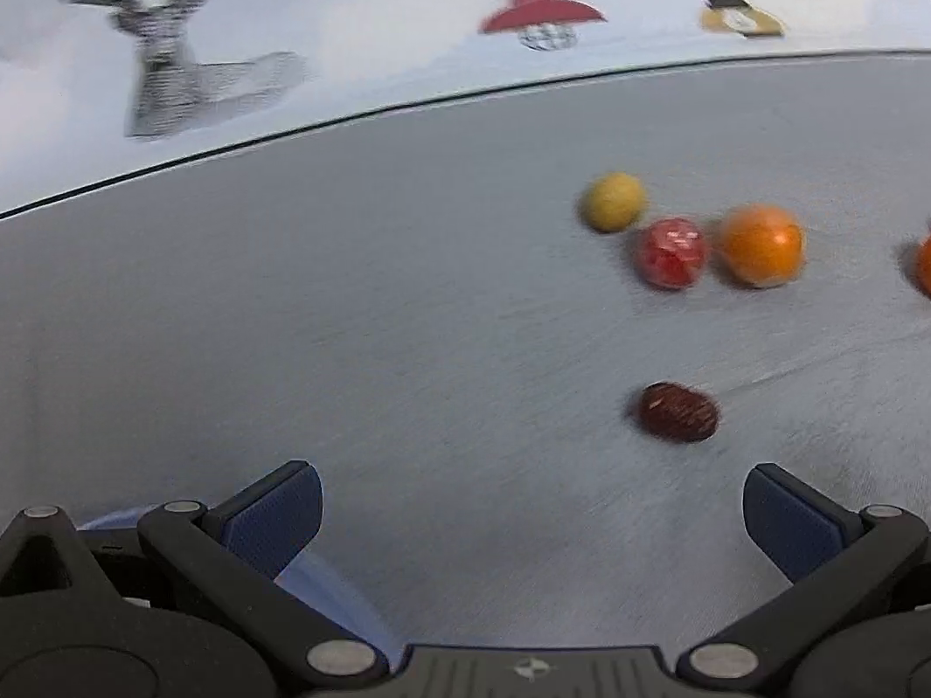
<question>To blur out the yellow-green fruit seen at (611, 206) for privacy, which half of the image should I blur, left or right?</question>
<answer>Right.</answer>
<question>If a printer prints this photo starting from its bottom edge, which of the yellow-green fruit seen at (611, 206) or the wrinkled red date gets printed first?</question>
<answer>The wrinkled red date.</answer>
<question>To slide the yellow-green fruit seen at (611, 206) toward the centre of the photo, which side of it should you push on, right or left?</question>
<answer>Right.</answer>
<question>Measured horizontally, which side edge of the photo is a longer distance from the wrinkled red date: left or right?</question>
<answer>Left.</answer>
